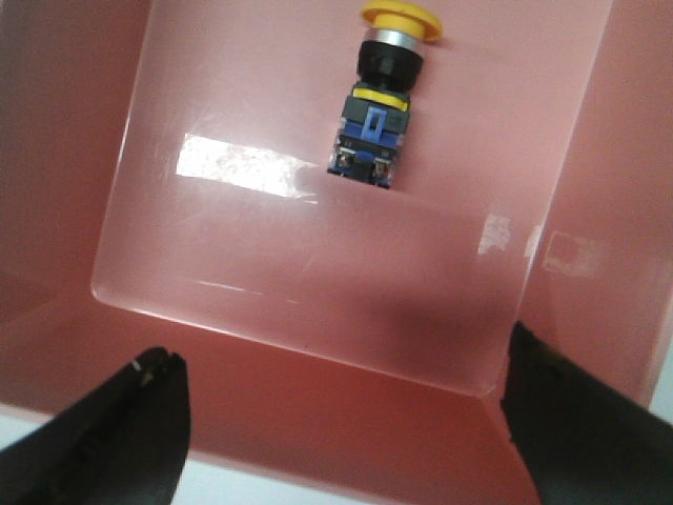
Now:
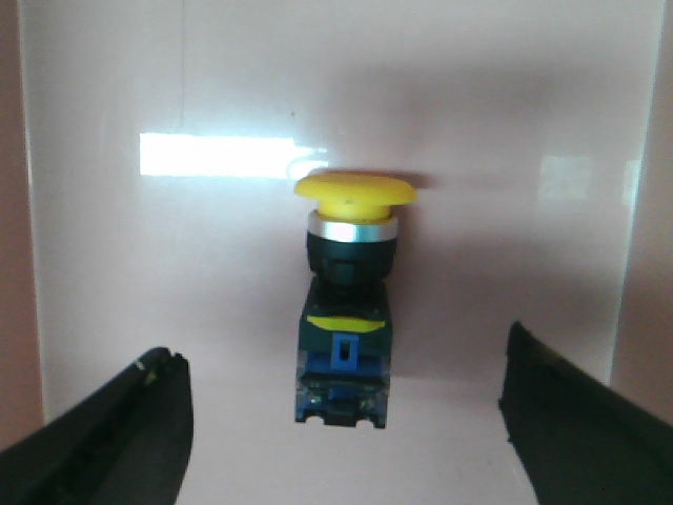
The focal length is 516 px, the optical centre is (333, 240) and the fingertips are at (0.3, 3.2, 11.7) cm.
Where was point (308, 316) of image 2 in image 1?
[355, 90]
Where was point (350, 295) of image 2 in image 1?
[386, 84]
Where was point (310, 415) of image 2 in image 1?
[337, 174]
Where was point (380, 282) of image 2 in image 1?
[406, 90]
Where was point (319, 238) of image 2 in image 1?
[372, 41]
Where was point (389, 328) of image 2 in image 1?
[408, 115]
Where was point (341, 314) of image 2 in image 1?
[378, 91]
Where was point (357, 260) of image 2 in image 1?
[396, 59]
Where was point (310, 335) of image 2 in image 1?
[352, 107]
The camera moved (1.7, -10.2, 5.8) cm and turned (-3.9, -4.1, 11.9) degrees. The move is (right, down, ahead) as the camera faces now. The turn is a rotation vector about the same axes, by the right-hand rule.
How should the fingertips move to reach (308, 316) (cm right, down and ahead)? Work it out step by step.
Same point in image 1: (355, 90)
Lens distortion: small
With the camera's turn undone = (355, 90) rotated by (3.9, 4.1, -11.9) degrees = (357, 45)
Disparity in y = 45 - 316 = -271 px
Pixels from centre = 45 - 240 = -195 px
Depth = (focal length * move down - pixels from centre * move ahead) / disparity = (516 * (-10.2) - (-195) * 5.8) / (-271) = (-5263.2 - (-1131)) / (-271) = -4132.2 / (-271) = 15.2 cm
Right of the camera = (x - centre x) * depth / focal length = (308 - 333) * 15.2 / 516 = -0.7 cm
Down from the camera = (y - centre y) * depth / focal length = (316 - 240) * 15.2 / 516 = 2.2 cm
Offset = (right, down, depth) - fingertips = (-0.7, 2.2, 15.2) - (0.3, 3.2, 11.7) = (-1.0, -1.0, 3.5) cm
Between the fingers? no
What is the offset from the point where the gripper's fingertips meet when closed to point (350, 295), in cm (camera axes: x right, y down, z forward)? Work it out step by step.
Same point in image 1: (386, 84)
Lens distortion: small
With the camera's turn undone = (386, 84) rotated by (3.9, 4.1, -11.9) degrees = (387, 32)
Disparity in y = 32 - 295 = -263 px
Pixels from centre = 32 - 240 = -208 px
Depth = (focal length * move down - pixels from centre * move ahead) / disparity = (516 * (-10.2) - (-208) * 5.8) / (-263) = (-5263.2 - (-1206.4)) / (-263) = -4056.8 / (-263) = 15.4 cm
Right of the camera = (x - centre x) * depth / focal length = (350 - 333) * 15.4 / 516 = 0.5 cm
Down from the camera = (y - centre y) * depth / focal length = (295 - 240) * 15.4 / 516 = 1.6 cm
Offset = (right, down, depth) - fingertips = (0.5, 1.6, 15.4) - (0.3, 3.2, 11.7) = (0.2, -1.6, 3.7) cm
Between the fingers? no
